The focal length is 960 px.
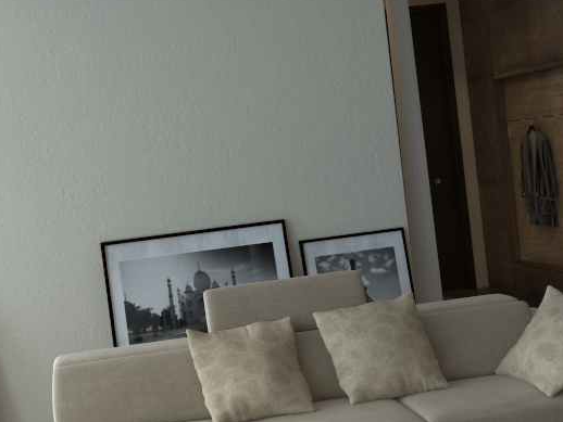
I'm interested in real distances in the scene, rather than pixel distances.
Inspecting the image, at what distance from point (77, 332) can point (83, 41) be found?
71.6 inches

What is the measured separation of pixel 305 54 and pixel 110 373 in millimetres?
2675

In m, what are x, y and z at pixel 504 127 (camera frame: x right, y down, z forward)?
(2.04, -0.77, 9.09)

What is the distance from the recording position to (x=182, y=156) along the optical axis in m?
6.06

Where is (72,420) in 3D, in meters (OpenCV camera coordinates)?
(-0.95, 0.95, 4.32)

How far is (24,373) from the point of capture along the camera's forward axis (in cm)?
589

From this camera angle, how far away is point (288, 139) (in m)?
6.21

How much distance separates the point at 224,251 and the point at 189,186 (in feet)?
1.54

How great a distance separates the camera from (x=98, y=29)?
5.92 meters

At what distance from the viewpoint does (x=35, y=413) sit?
5916mm

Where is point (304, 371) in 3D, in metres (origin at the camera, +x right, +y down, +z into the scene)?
(0.11, 0.76, 4.57)

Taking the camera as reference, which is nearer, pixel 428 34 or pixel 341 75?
pixel 341 75

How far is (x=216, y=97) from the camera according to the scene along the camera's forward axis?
6.09 metres

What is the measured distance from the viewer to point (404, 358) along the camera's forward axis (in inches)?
177

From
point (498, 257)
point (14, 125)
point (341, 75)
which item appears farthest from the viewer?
point (498, 257)

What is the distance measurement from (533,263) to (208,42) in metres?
4.17

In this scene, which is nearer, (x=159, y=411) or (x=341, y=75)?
(x=159, y=411)

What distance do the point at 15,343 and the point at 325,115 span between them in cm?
244

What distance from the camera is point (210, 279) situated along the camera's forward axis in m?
6.05

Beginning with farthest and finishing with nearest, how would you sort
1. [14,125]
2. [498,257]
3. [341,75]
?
[498,257] → [341,75] → [14,125]

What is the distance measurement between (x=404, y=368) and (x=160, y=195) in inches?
86.3

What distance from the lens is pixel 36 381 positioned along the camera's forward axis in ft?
19.4

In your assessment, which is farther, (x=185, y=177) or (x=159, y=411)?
(x=185, y=177)
